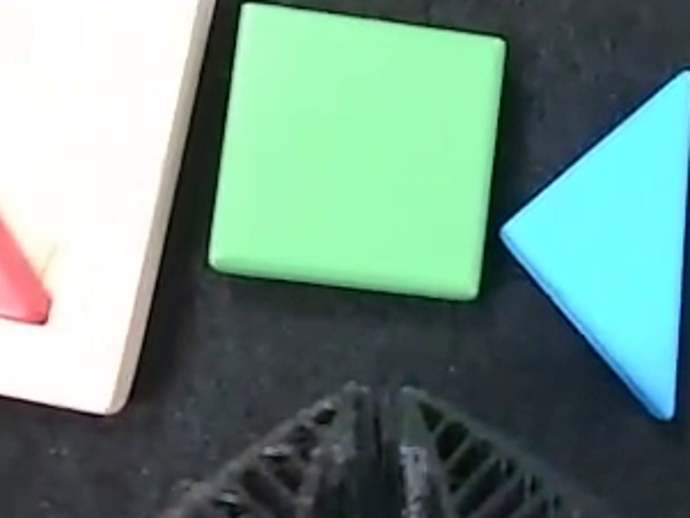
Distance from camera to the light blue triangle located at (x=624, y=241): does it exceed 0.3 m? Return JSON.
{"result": false}
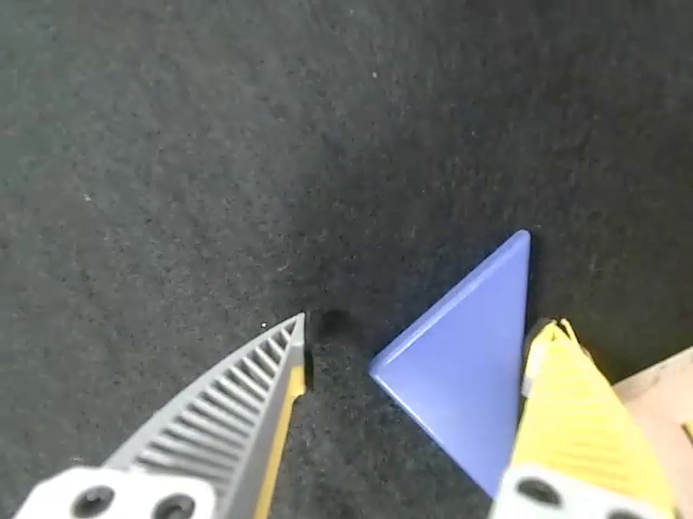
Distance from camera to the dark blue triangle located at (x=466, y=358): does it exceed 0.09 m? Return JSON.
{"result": true}
